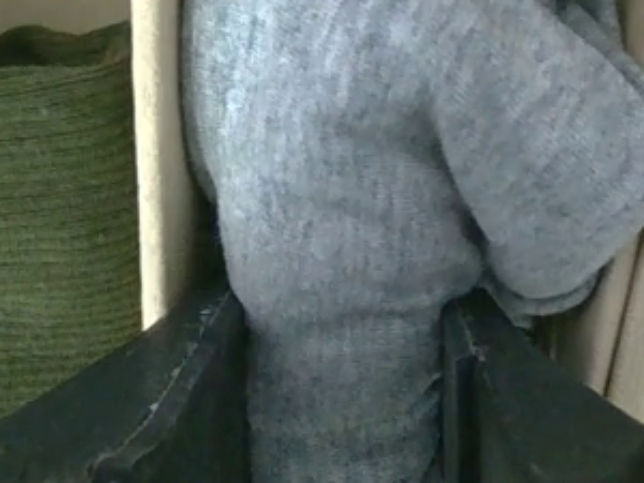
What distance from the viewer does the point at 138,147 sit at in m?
0.11

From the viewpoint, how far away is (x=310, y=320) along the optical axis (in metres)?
0.12

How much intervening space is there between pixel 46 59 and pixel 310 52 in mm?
39

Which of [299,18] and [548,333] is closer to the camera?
[299,18]

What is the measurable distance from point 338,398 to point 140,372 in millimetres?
32

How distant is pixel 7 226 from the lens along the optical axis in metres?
0.11

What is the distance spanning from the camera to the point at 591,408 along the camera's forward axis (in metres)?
0.09

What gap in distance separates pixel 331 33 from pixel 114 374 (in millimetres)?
44

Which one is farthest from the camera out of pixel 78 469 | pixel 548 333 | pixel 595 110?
pixel 548 333

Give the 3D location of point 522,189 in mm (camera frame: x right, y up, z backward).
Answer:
(24, 6, -107)

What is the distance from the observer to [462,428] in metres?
0.11

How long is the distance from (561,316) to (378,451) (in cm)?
3.2

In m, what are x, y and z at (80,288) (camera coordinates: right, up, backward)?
(-0.030, -0.006, -0.120)

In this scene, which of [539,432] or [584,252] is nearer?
[539,432]

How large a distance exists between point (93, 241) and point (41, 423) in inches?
1.32

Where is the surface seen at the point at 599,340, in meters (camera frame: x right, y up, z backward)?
(0.037, -0.013, -0.120)

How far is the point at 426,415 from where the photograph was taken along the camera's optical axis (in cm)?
12.8

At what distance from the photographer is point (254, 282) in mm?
119

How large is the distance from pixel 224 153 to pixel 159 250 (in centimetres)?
1.5

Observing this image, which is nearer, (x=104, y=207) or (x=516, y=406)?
(x=516, y=406)

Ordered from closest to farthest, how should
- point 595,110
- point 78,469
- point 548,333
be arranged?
1. point 78,469
2. point 595,110
3. point 548,333

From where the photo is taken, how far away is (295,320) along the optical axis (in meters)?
0.12

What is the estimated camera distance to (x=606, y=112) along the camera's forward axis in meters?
0.10
